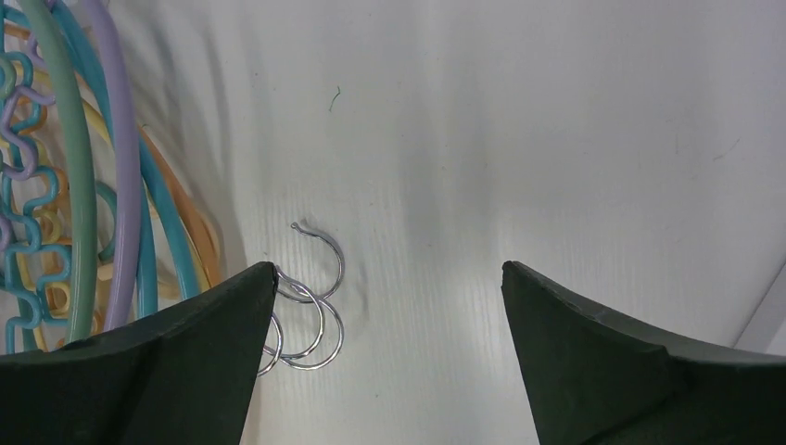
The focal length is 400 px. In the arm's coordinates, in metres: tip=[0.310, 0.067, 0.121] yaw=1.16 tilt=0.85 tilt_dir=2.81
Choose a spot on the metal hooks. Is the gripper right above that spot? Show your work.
Metal hooks: at (310, 297)
Going straight down, the gripper lands at: (404, 242)
Error right in the picture ≈ -0.063 m
Error up in the picture ≈ -0.037 m
Picture right, in the arm's axes = (cos(yaw), sin(yaw)) = (cos(1.16), sin(1.16)) = (0.399, 0.917)
Picture up, in the arm's axes = (-sin(yaw), cos(yaw)) = (-0.917, 0.399)
Move = error right × picture right + error up × picture up = -0.063 × (0.399, 0.917) + (-0.037) × (-0.917, 0.399) = (0.009, -0.073) m
Goal = tip + move = (0.310, 0.067) + (0.009, -0.073) = (0.319, -0.006) m
Length of the move = √(0.009² + (-0.073)²) = 0.074 m
Lined up (within 0.02 m)? 0.074 ≥ 0.02, so no
